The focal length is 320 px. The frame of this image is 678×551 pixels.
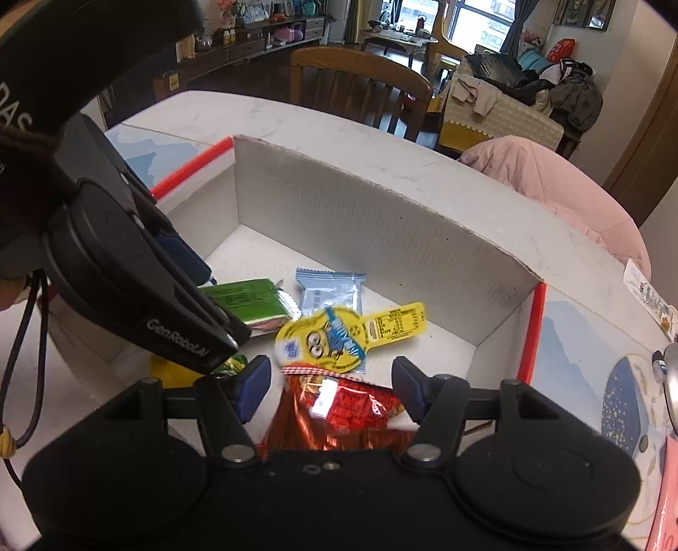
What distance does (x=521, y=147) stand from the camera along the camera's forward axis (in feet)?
1.752

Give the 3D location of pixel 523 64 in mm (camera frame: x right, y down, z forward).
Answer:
(2028, -2385, 2254)

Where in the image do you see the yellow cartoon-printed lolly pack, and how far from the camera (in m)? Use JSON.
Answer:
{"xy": [330, 335], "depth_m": 0.236}

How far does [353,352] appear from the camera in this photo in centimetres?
23.5

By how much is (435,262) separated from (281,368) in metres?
0.145

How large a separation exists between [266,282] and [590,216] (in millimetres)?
618

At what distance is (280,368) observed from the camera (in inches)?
9.45

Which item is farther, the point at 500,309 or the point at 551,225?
the point at 551,225

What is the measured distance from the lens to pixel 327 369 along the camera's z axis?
0.215 m

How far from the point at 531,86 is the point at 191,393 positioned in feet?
7.045

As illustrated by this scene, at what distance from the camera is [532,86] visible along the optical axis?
4.319 ft

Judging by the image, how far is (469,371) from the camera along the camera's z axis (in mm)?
253

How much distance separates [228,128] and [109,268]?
0.473m

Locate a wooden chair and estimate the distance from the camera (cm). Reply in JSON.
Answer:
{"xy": [362, 65], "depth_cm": 74.2}

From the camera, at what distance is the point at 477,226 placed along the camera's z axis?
0.371 m

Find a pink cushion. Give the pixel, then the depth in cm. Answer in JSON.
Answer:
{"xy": [551, 186], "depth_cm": 51.0}

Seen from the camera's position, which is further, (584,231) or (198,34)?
(198,34)

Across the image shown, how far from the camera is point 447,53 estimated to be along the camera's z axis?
3082mm

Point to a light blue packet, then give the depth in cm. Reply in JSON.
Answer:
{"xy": [328, 288], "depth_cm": 25.9}

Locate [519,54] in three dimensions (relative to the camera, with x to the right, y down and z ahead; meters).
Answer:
(2.403, -3.008, 2.672)

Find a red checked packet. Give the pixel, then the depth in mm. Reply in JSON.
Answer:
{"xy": [351, 402], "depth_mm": 196}

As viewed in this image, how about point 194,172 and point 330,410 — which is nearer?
point 330,410
